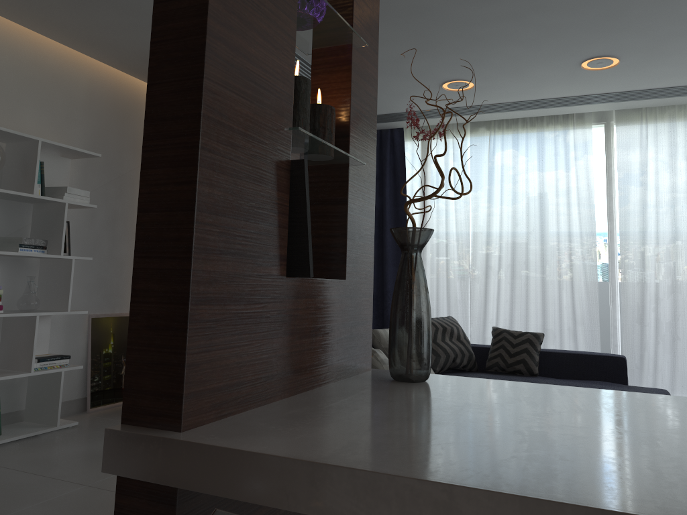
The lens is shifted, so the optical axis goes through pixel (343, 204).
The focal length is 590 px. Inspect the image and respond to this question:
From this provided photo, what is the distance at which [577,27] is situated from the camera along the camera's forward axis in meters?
3.58

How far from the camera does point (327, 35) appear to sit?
1.37m

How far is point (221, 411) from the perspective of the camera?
2.95 ft

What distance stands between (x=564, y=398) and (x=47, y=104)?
13.1ft

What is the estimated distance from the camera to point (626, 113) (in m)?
5.18

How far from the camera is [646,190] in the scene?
499 cm

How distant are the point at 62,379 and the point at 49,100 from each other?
1.89 metres

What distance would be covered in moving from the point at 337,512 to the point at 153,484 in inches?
11.6

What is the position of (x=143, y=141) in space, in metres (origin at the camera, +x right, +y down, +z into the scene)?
(-0.31, -0.10, 0.91)

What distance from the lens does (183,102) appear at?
0.89 meters

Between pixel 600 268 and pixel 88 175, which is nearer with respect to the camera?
pixel 88 175

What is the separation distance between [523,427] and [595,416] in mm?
182

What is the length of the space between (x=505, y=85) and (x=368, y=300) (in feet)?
11.8

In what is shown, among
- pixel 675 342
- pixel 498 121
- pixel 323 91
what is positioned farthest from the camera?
pixel 498 121

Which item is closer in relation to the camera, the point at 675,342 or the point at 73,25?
the point at 73,25

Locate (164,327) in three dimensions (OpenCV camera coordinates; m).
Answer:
(-0.26, 0.18, 0.85)

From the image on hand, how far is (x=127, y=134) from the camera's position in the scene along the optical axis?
15.7 ft

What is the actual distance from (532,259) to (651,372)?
4.29ft

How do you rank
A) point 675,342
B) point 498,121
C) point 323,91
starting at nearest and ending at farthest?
point 323,91 → point 675,342 → point 498,121

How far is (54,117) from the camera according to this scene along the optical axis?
4149 millimetres

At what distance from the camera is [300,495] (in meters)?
0.70

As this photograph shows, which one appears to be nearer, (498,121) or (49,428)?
(49,428)

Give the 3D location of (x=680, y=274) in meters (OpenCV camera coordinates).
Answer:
(2.76, 0.57, 4.86)
